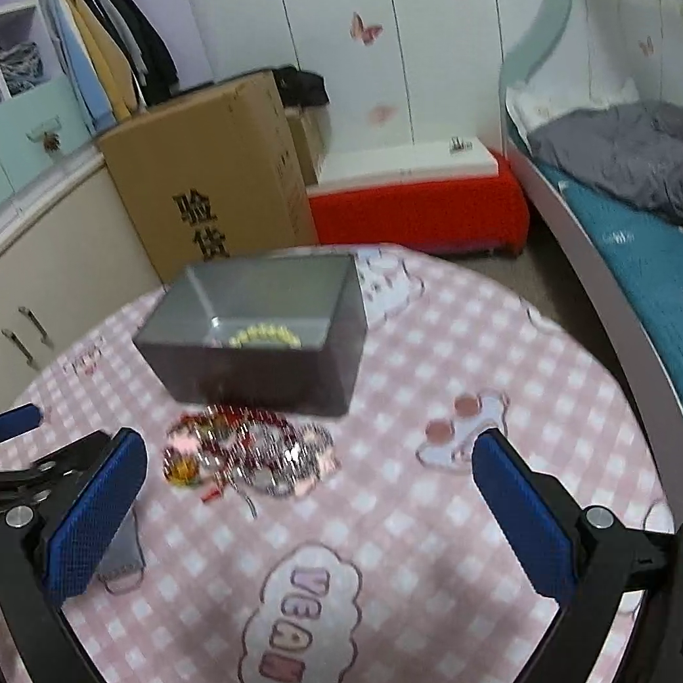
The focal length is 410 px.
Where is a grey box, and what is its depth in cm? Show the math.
Location: (310, 295)
Opposite edges: (243, 405), (257, 257)
Size in the image = √((257 - 243)² + (405 - 257)²) = 149 px
Real size ≈ 11.1 cm
Depth = focal length · real size / size in the image = 410 · 11.1 / 149 = 30.5 cm
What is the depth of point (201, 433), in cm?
26.8
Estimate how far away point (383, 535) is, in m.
0.193
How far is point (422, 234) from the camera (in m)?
1.361
